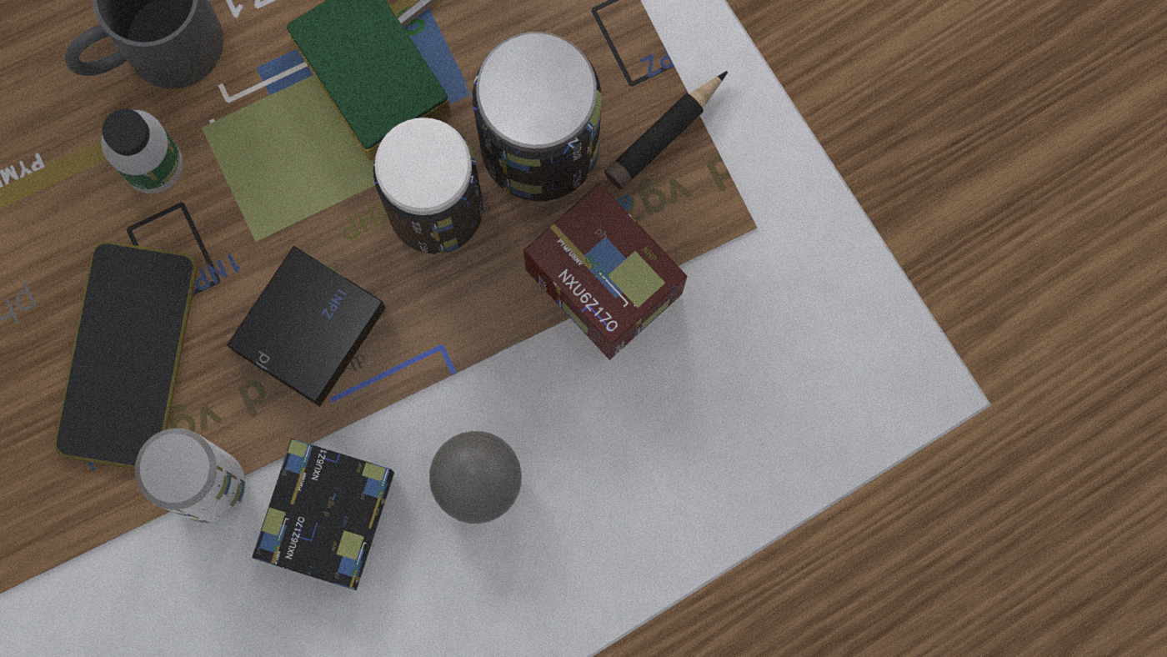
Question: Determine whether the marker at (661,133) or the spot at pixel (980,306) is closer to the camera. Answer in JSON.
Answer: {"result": "marker at (661,133)"}

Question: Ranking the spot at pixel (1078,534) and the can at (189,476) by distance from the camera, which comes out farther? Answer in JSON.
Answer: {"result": "spot at pixel (1078,534)"}

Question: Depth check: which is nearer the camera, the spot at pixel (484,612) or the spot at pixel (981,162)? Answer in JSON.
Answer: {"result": "spot at pixel (484,612)"}

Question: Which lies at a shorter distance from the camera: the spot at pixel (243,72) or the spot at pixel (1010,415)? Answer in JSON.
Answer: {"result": "spot at pixel (243,72)"}

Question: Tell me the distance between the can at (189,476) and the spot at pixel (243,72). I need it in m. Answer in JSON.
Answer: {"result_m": 0.34}

